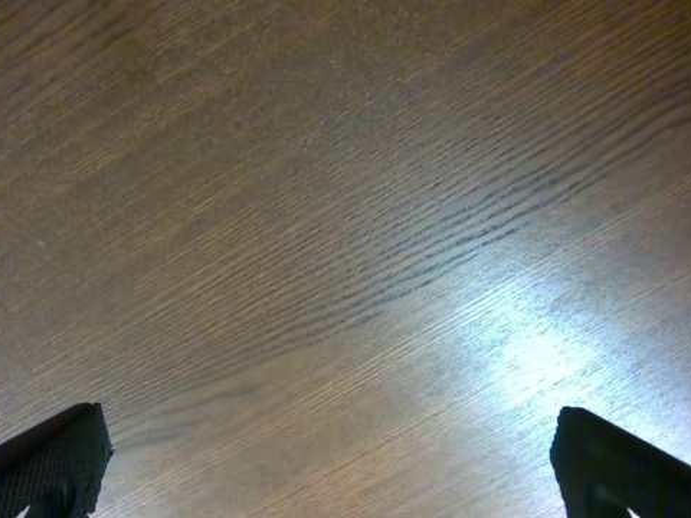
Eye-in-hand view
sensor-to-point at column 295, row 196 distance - 22.0 centimeters.
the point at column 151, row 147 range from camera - 20.2 centimeters.
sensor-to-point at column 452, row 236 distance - 23.9 centimeters.
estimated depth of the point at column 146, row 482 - 25.8 centimeters.
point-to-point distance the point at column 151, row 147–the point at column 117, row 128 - 1.6 centimeters.
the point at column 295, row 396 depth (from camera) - 25.5 centimeters.
